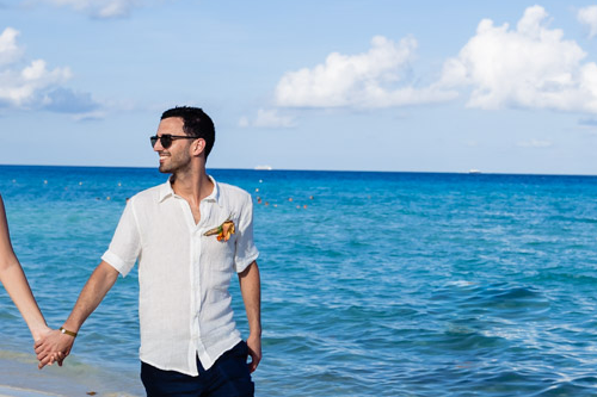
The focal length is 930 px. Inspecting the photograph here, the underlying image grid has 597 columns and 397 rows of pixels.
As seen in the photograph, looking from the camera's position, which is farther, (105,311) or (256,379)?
(105,311)

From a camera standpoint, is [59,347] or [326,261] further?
[326,261]

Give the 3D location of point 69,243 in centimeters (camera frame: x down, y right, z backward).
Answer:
(166, -821, -3355)

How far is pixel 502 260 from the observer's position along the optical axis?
28369 mm

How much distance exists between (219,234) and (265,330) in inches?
449

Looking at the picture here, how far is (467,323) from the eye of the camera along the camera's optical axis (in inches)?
650

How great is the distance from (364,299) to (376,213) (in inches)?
1499

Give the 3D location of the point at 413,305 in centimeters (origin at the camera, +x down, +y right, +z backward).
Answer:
(218, 233, -1864)

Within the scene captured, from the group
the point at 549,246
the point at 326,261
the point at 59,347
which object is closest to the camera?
the point at 59,347

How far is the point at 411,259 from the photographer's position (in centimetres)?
2858

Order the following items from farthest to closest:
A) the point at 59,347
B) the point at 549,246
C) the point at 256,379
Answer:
the point at 549,246 → the point at 256,379 → the point at 59,347

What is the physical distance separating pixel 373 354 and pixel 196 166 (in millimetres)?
9727

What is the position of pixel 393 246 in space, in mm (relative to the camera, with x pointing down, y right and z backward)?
(1749, 3442, -33557)

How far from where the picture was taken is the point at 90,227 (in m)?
42.4

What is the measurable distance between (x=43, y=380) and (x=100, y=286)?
26.5 feet

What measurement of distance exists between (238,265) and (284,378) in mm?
7799

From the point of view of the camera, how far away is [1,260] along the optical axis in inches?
182

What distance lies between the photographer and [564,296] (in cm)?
2050

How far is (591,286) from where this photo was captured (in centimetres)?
2232

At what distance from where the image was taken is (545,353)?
46.1ft

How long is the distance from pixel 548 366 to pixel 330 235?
2556cm

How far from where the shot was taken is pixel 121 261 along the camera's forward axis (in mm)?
4836

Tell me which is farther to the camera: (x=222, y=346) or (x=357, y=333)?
(x=357, y=333)
